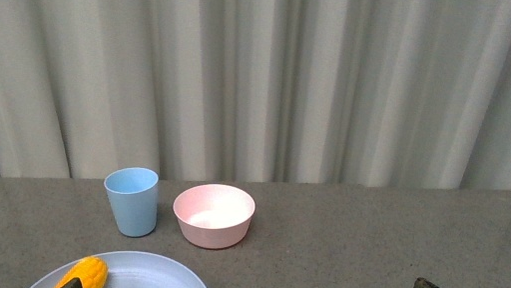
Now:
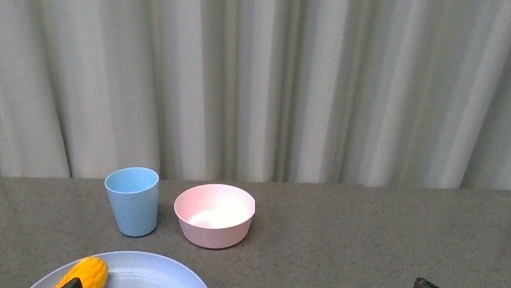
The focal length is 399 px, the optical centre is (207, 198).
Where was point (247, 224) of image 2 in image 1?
[246, 224]
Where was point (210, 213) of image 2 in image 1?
[209, 213]
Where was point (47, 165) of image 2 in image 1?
[47, 165]
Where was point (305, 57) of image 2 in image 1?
[305, 58]
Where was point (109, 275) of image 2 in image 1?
[108, 275]
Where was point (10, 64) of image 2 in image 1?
[10, 65]
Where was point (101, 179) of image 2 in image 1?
[101, 179]
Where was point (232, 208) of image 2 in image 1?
[231, 208]
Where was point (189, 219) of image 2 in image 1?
[188, 219]
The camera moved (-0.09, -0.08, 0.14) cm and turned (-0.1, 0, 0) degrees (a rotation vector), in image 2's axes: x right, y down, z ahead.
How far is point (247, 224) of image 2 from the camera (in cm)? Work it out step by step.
In image 1: (246, 224)
Lens distortion: small
Without the rotation = (246, 224) rotated by (0.1, 0, 0) degrees = (246, 223)
Disparity in x = 246 − 247 = -1 px, too small to triangulate
Depth ≈ 55.7 cm
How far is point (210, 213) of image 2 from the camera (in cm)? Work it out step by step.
In image 1: (209, 213)
Lens distortion: small
Without the rotation = (209, 213) rotated by (0.1, 0, 0) degrees = (209, 212)
Disparity in x = 209 − 210 = -1 px, too small to triangulate
Depth ≈ 63.5 cm
